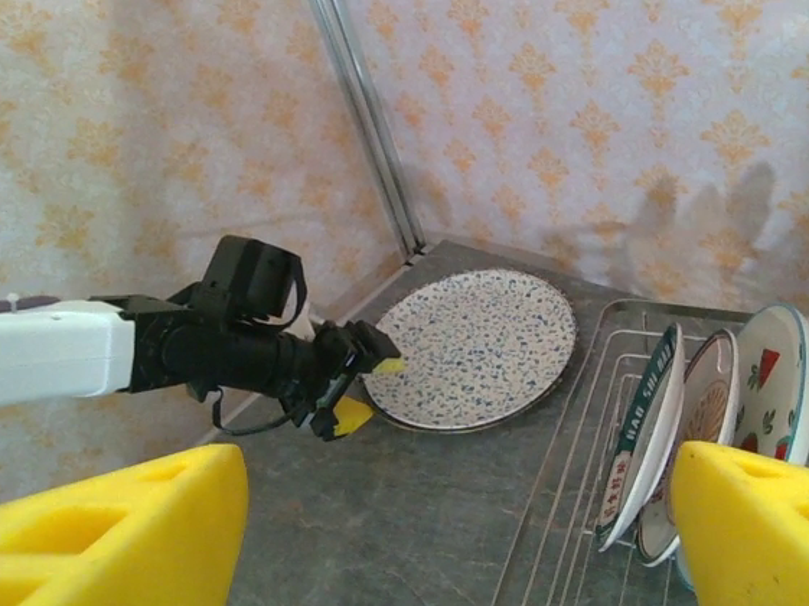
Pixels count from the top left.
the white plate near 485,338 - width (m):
0.251
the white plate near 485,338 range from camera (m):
0.665
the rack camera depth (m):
0.464
